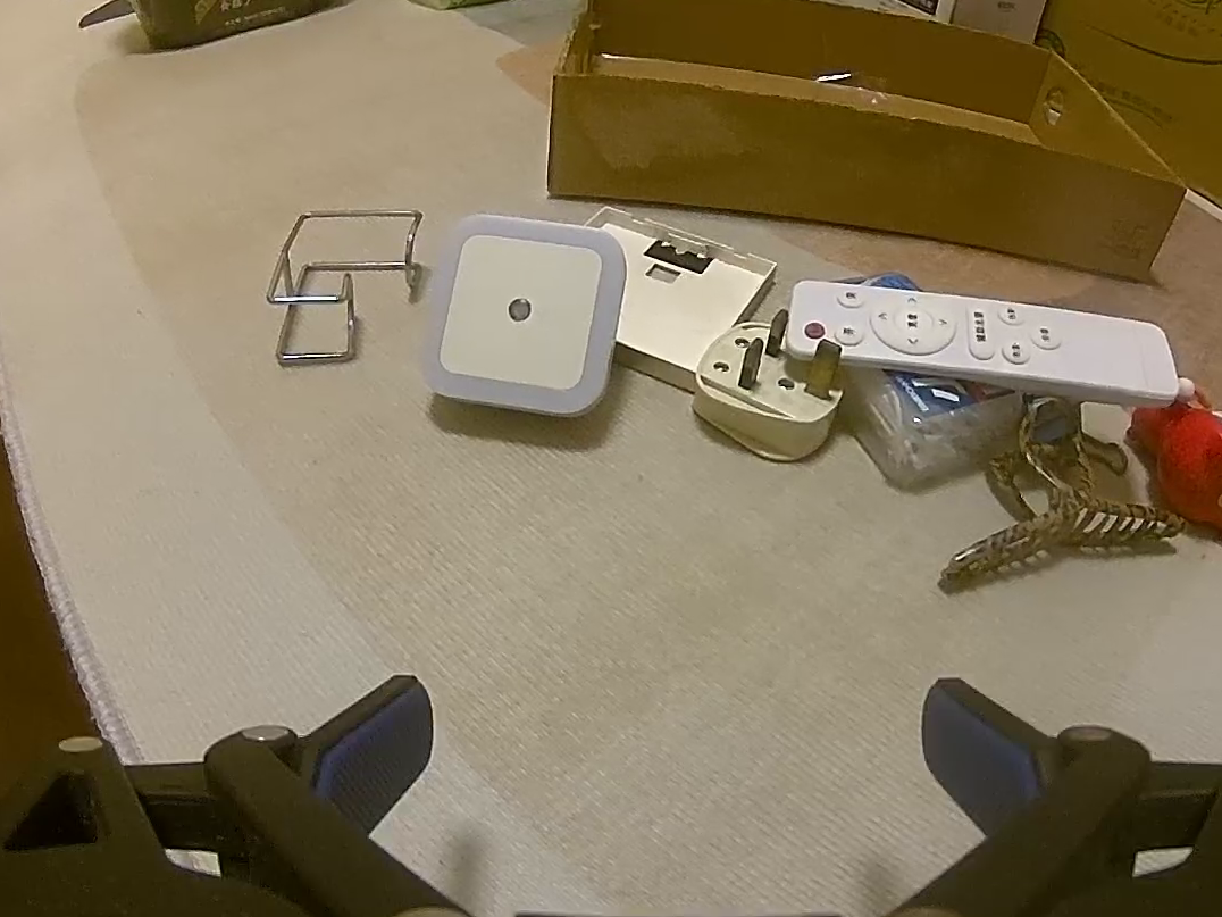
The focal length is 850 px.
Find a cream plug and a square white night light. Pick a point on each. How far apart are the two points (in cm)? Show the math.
Cream plug: at (769, 388), depth ≈ 29.1 cm
Square white night light: at (520, 316), depth ≈ 27.2 cm
Difference across the image ≈ 8.6 cm
Depth difference = 29.1 − 27.2 = 1.9 cm
Distance = √(difference across the image² + depth difference²) = √(8.6² + 1.9²) = 8.8 cm
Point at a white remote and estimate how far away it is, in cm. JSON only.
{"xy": [974, 335], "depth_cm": 28.2}
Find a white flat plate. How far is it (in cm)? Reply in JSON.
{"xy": [689, 289], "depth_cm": 35.2}
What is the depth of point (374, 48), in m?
0.53
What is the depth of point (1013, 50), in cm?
51.8
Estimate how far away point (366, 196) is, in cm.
38.3
